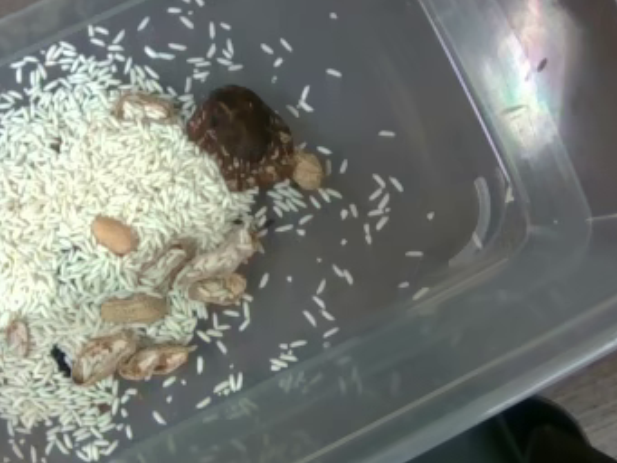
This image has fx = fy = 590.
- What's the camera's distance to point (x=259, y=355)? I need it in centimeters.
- 23.2 cm from the camera.
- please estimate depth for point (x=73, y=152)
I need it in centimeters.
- Maybe 22.6 cm.
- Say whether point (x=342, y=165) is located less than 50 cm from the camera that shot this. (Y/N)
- Y
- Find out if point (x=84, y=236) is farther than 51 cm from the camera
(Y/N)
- N
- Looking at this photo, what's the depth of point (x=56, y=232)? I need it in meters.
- I'd estimate 0.222 m.
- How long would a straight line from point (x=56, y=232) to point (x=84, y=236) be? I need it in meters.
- It comes to 0.011 m.
